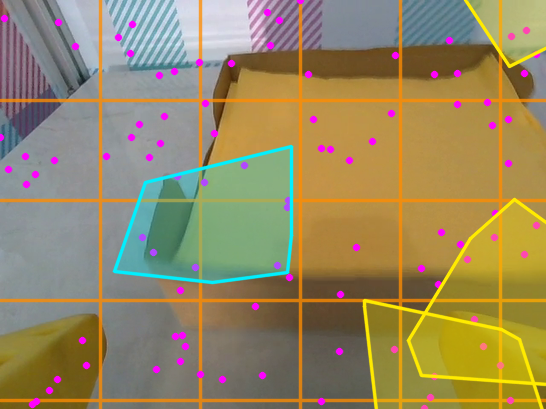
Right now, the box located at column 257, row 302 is 0.050 m from the gripper tips.
